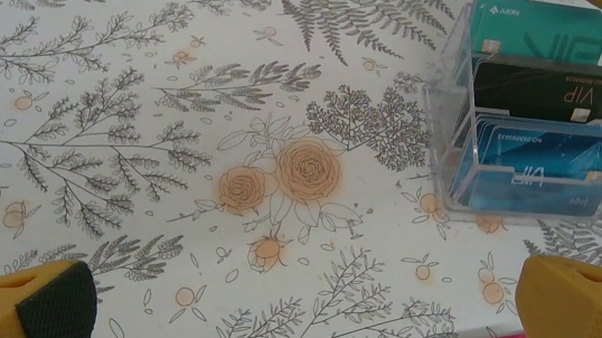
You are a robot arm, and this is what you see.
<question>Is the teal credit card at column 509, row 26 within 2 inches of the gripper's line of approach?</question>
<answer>no</answer>
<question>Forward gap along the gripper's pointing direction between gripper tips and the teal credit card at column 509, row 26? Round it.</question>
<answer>8 inches</answer>
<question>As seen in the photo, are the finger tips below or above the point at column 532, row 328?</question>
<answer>above</answer>
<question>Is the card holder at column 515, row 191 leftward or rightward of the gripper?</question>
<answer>right</answer>
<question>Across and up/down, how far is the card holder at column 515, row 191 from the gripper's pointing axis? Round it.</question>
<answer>right 5 inches, then down 3 inches</answer>
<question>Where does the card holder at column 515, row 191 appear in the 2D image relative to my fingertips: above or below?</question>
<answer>above</answer>
